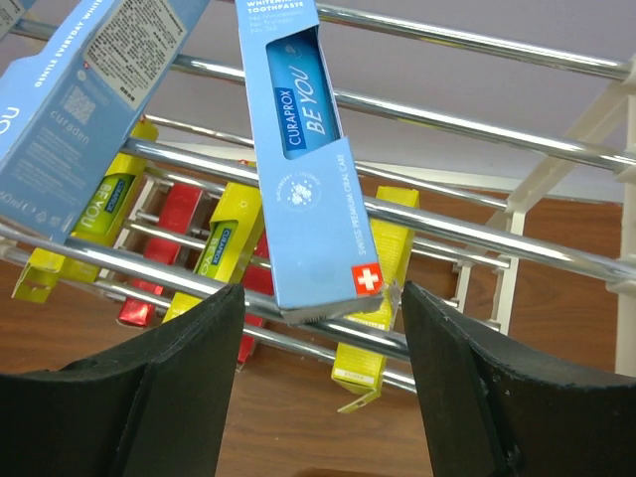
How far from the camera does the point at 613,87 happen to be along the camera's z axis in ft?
0.702

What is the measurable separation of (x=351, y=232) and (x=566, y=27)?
0.371 meters

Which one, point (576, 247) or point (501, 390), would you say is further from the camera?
point (576, 247)

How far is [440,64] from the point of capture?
0.421 meters

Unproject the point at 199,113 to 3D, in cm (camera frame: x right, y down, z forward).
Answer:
(-18.4, -19.0, 56.5)

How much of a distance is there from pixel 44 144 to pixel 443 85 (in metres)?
0.413

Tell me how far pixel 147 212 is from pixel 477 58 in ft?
1.502

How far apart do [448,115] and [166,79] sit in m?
0.441

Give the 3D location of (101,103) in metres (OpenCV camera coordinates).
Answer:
(-0.100, -0.063, 0.172)

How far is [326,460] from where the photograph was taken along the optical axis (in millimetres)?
454

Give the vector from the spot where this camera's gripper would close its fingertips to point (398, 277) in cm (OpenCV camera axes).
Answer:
(5.7, 0.7, 14.7)

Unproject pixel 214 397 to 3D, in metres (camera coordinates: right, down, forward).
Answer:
(-0.032, 0.044, 0.111)

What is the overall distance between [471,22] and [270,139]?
1.052 feet

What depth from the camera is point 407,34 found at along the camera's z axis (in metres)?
0.216

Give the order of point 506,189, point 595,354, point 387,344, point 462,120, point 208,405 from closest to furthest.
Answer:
point 208,405
point 387,344
point 462,120
point 595,354
point 506,189

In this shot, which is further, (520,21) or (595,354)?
(595,354)

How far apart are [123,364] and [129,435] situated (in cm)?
1.4

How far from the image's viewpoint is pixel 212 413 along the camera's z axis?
0.109 meters

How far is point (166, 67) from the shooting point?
7.77 inches

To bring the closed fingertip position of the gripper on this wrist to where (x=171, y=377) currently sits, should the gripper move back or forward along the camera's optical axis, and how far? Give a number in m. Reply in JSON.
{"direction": "back", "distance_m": 0.068}

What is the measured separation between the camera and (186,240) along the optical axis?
0.350m

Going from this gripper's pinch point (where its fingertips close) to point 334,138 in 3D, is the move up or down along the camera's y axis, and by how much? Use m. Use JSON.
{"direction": "up", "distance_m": 0.062}

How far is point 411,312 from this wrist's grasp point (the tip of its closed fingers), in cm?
3.5

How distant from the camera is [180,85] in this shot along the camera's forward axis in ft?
1.692

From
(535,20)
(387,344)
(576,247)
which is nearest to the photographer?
(387,344)

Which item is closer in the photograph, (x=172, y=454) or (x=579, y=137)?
(x=172, y=454)

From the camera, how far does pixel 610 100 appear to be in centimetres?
22.0
